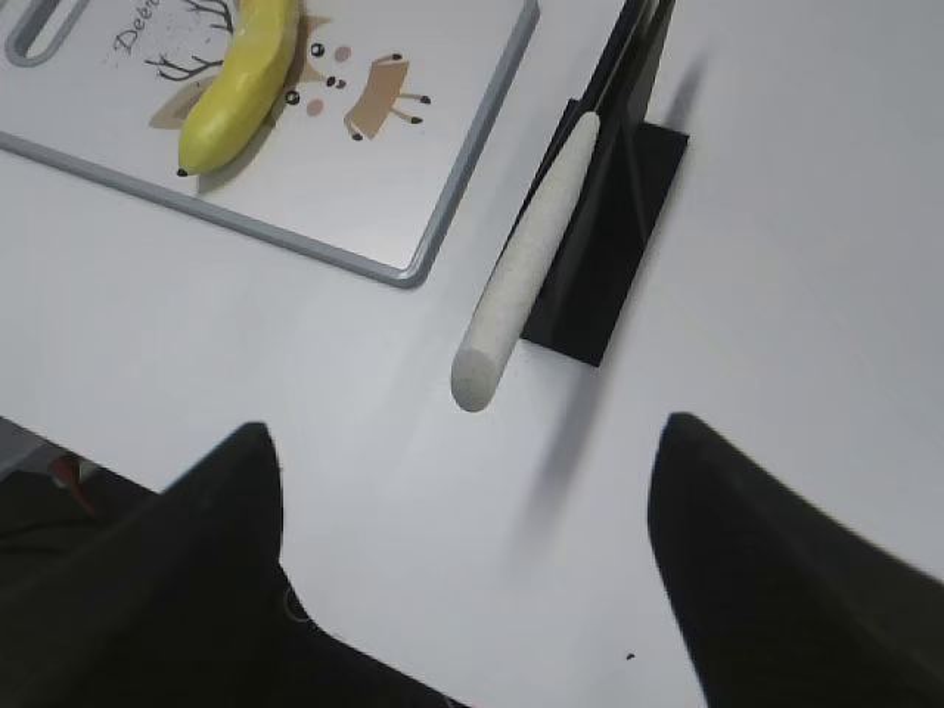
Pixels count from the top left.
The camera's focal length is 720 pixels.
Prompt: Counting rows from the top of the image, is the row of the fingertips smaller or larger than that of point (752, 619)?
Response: Smaller

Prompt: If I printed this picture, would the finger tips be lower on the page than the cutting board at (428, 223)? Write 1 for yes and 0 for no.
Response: 1

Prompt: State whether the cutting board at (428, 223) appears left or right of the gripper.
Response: Left

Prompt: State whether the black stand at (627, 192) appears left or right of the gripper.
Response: Right

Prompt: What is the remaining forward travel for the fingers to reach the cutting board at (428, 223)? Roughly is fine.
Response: Approximately 13 in

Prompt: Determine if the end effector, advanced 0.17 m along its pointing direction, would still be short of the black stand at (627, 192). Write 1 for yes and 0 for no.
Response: 1

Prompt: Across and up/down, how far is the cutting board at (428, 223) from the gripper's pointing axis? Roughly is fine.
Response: 1 in to the left, 2 in down

